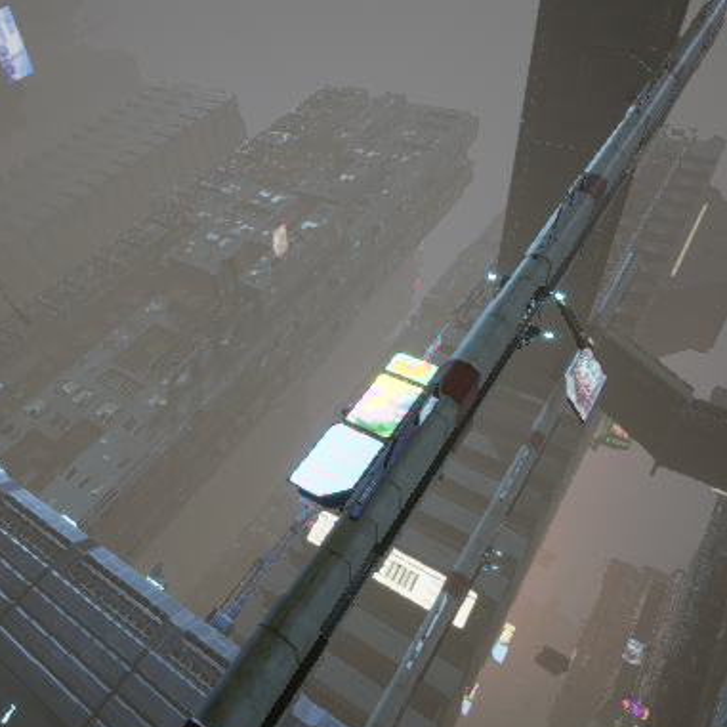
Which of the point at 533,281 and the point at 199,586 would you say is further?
the point at 199,586

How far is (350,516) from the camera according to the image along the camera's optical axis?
11250 mm

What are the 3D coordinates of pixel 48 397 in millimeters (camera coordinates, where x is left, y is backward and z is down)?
(27901, -50244, 3046)

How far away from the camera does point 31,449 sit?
48.1 m

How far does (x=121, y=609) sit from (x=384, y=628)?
15.9m

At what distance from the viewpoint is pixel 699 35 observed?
26.8m

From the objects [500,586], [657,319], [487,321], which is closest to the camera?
[487,321]

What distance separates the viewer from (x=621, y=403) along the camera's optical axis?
133 ft

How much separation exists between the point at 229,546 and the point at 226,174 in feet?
143

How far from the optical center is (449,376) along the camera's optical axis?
13.9 metres

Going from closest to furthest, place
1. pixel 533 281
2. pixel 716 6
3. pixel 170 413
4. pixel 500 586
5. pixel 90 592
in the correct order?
pixel 533 281, pixel 90 592, pixel 716 6, pixel 500 586, pixel 170 413

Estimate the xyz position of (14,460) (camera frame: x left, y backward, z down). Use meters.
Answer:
(29.43, -47.25, 8.20)

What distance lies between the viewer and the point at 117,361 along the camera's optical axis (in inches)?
2134

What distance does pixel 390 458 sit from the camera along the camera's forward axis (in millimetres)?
11842

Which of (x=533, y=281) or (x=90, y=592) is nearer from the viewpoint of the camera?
(x=533, y=281)

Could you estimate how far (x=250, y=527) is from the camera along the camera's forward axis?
69022mm

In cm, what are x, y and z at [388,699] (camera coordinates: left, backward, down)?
(-81, -2339, 1288)

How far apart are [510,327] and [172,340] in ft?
156

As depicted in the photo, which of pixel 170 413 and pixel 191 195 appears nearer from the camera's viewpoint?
pixel 170 413

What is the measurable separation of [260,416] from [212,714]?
5500 centimetres

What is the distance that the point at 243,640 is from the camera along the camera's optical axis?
34030 mm

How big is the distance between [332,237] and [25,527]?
44.7m

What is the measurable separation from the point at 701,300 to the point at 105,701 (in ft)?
198
